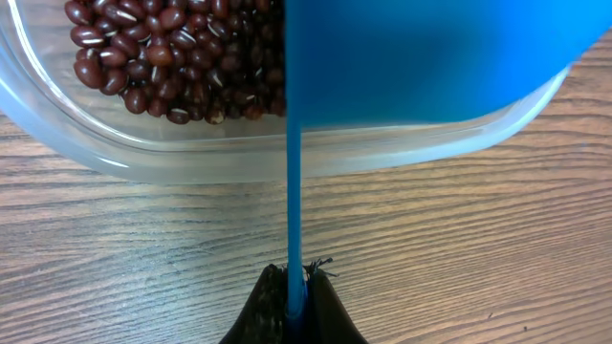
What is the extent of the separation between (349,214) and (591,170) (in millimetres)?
186

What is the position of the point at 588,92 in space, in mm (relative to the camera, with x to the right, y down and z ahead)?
(184, -51, 199)

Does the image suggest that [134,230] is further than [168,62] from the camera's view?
Yes

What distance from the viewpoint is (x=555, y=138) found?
20.1cm

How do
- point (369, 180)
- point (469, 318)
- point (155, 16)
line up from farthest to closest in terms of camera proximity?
point (469, 318) > point (369, 180) > point (155, 16)

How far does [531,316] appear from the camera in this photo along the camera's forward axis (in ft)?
0.798

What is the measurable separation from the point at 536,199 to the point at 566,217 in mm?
37

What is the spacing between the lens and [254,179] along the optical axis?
0.150 metres

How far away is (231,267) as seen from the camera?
0.164m

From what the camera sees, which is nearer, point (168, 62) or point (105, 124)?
point (168, 62)

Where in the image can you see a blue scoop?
(420, 57)

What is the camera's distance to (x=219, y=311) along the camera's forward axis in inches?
6.65

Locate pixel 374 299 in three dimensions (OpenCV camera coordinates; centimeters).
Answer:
(4.5, 8.2, 19.6)

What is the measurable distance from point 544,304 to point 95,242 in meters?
0.313

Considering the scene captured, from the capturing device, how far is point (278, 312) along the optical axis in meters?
0.074

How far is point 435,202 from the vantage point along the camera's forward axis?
0.620 feet

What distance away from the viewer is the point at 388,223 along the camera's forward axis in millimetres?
184

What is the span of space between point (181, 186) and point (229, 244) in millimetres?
39
